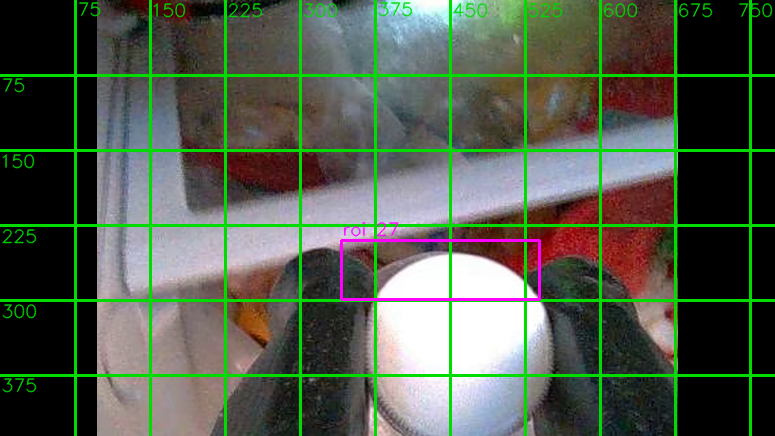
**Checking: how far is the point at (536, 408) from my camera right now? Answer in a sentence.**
Along the camera's viewing axis, the point at (536, 408) is 7.7 centimeters out.

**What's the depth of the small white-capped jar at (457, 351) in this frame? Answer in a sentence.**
The z-distance from the camera to the small white-capped jar at (457, 351) is 8.0 centimeters.

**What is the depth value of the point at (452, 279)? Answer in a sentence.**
Judging by eye, the point at (452, 279) is 8.5 centimeters from the camera.

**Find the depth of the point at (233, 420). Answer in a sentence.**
The point at (233, 420) appears at a camera distance of 6.4 centimeters.

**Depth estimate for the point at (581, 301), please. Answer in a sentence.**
The distance from the camera to the point at (581, 301) is 8.1 centimeters.

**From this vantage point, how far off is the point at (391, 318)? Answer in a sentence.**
Seen from the camera, the point at (391, 318) lies at a depth of 8.3 centimeters.

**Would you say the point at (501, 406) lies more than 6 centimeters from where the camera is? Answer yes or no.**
Yes.

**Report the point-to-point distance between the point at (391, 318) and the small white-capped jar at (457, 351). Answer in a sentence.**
In the real scene, the point at (391, 318) and the small white-capped jar at (457, 351) are separated by 1.1 centimeters, point to point.

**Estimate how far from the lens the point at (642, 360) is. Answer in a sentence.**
Seen from the camera, the point at (642, 360) lies at a depth of 6.7 centimeters.

